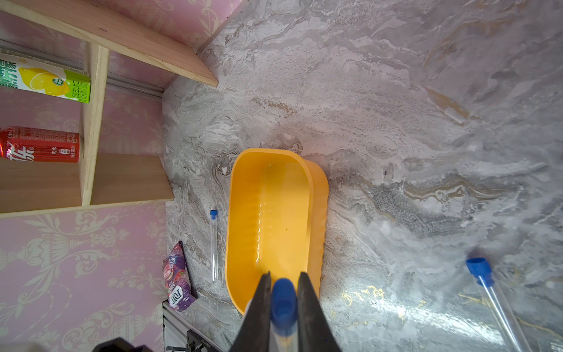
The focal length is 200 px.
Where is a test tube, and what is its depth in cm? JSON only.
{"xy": [214, 211], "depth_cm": 47.6}
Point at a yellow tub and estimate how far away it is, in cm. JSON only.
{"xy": [278, 184], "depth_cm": 34.6}
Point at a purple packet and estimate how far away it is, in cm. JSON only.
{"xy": [174, 269], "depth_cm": 57.2}
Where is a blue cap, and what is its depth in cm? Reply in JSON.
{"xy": [284, 297], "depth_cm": 8.5}
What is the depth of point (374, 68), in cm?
24.9
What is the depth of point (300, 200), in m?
0.316
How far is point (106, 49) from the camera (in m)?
0.328
